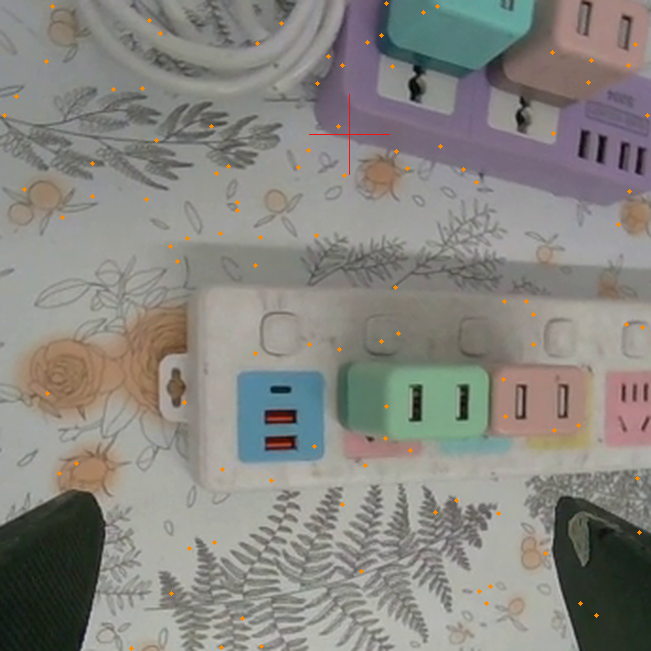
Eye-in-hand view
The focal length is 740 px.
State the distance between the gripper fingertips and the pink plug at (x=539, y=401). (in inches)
about 5.5 inches

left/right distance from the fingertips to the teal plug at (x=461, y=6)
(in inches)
1.7 inches to the right

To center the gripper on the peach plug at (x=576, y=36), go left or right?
right

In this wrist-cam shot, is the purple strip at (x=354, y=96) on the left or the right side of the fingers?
right

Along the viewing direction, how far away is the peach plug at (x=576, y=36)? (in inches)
about 10.1 inches

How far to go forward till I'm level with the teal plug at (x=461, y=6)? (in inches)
about 7.1 inches

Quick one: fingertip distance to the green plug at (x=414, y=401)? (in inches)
about 4.2 inches

